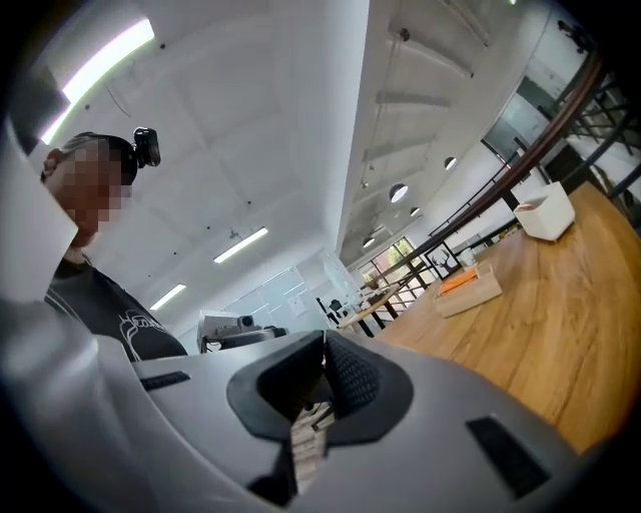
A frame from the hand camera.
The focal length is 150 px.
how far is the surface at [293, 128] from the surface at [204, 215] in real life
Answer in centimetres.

253.6 centimetres

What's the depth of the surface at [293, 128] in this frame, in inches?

85.7 inches

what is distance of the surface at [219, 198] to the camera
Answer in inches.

105.8 inches

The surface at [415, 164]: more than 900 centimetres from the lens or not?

Nope

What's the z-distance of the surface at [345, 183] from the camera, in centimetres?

193.3 centimetres

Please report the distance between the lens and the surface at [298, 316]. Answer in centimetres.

359.3 centimetres

